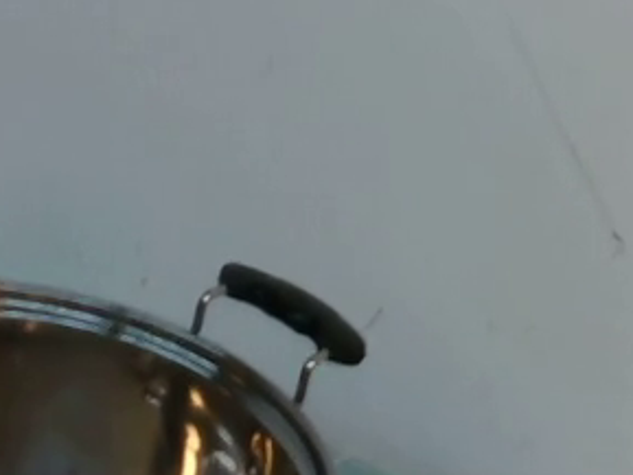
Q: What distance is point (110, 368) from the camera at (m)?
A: 0.60 m.
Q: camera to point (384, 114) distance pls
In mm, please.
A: 721 mm.
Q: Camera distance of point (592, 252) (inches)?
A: 27 in.
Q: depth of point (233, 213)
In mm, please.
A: 786 mm.
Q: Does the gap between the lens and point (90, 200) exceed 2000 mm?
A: No.
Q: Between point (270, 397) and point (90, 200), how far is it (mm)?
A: 298 mm.
